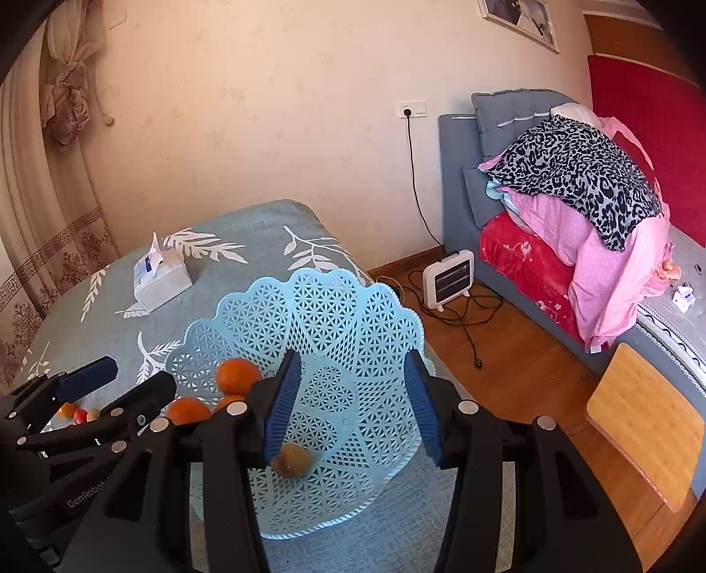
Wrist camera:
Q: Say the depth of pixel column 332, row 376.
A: About 21.7 cm.
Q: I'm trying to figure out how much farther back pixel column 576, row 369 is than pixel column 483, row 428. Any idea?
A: About 79.0 cm.
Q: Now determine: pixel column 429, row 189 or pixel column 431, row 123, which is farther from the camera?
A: Pixel column 429, row 189.
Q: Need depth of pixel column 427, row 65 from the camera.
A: About 100.0 cm.
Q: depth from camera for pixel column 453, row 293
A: About 131.3 cm.
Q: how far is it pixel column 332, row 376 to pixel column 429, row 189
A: About 140.9 cm.
